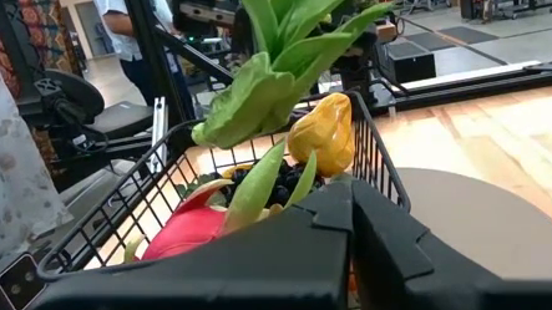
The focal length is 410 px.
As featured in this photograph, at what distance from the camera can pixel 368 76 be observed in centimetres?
73.8

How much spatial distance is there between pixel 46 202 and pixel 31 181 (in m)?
0.130

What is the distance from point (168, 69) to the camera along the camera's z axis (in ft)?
2.575

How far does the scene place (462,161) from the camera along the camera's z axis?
1.647 feet

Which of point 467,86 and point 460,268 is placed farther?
point 467,86

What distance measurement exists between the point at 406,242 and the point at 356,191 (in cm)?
2.9

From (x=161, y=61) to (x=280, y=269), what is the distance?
0.769 m

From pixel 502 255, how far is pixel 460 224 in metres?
0.057

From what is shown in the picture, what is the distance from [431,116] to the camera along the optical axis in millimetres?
675

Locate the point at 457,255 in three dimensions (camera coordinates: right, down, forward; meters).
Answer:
(0.030, 0.017, 0.065)

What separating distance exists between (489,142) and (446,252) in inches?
21.17

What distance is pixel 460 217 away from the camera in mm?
384

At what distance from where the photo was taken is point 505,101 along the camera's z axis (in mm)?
660

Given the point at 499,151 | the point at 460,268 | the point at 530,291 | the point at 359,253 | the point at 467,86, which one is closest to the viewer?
the point at 530,291

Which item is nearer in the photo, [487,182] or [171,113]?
[487,182]

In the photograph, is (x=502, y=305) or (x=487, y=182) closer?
(x=502, y=305)

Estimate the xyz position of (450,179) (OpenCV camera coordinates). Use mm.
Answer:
(206, 29, 459)

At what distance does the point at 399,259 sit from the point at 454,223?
0.351 m

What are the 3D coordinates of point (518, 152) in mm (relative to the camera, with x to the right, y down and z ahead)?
(310, -3, 487)

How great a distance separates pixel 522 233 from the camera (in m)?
0.339

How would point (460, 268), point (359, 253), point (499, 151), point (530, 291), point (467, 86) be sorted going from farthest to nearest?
1. point (467, 86)
2. point (499, 151)
3. point (359, 253)
4. point (460, 268)
5. point (530, 291)

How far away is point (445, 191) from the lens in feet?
1.440

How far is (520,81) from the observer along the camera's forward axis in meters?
0.687
